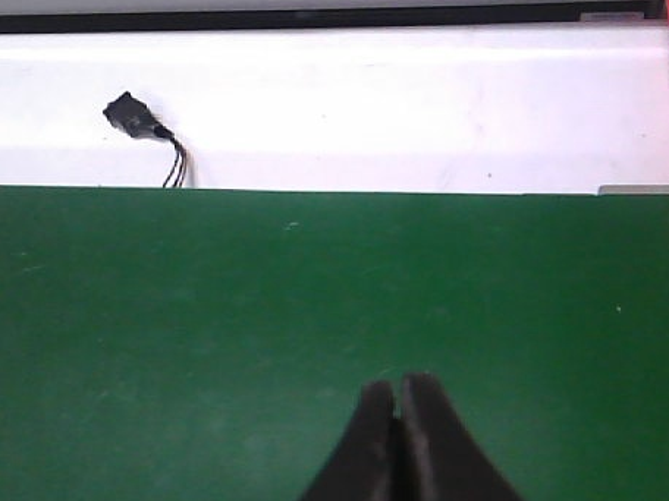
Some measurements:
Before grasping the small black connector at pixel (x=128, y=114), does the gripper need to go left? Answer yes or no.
yes
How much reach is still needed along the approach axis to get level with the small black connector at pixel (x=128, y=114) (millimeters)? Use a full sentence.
Along where the gripper points, the separation between its tips and the small black connector at pixel (x=128, y=114) is 330mm.
